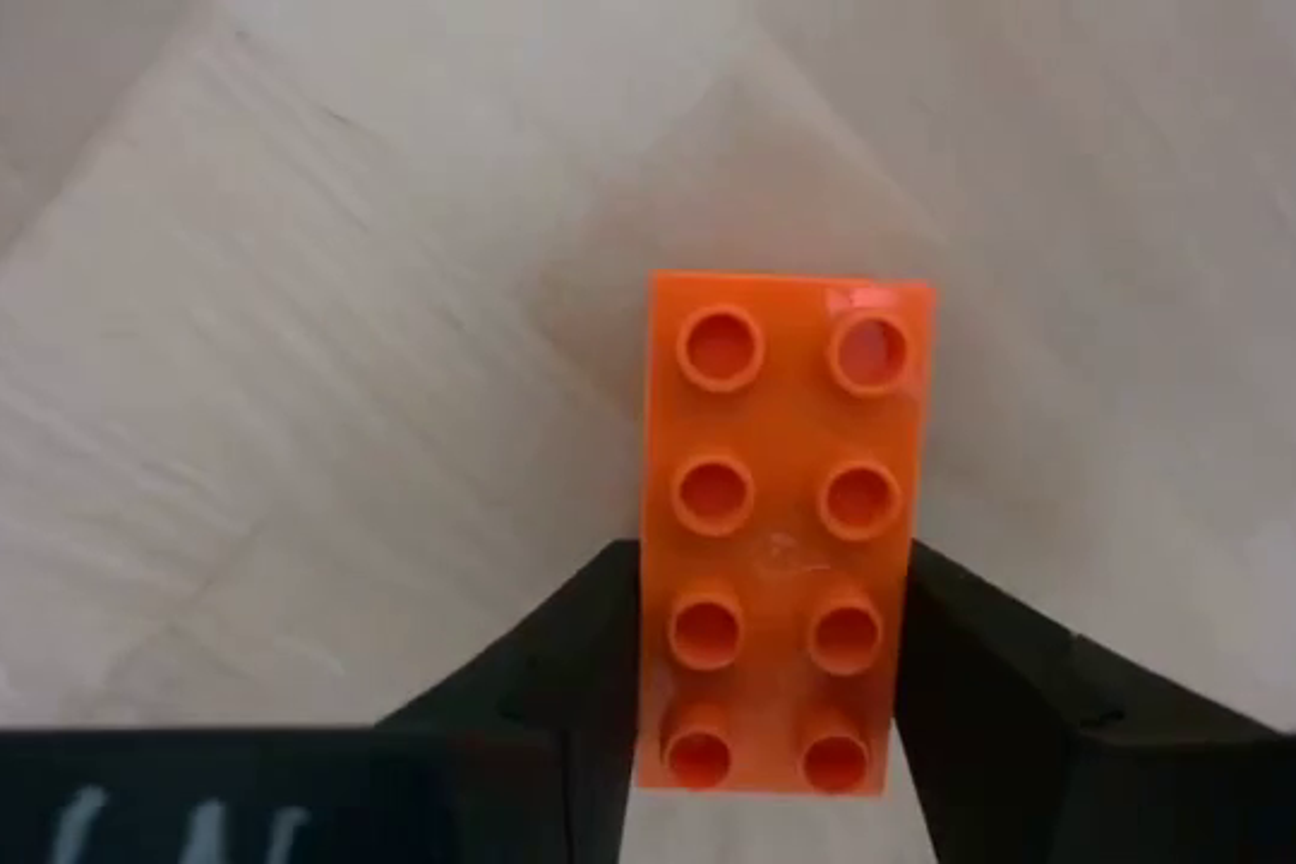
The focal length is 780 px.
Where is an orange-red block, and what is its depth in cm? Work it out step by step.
Location: (790, 356)
Endpoints: (767, 790), (794, 277)
Span in pixels = √((794 - 767)² + (790 - 277)²) = 514 px
Physical span ≈ 6.2 cm
Depth = focal length · physical span / span in pixels = 780 · 6.2 / 514 = 9.4 cm
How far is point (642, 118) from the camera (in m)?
0.102
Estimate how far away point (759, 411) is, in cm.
8.9
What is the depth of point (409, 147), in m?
0.101
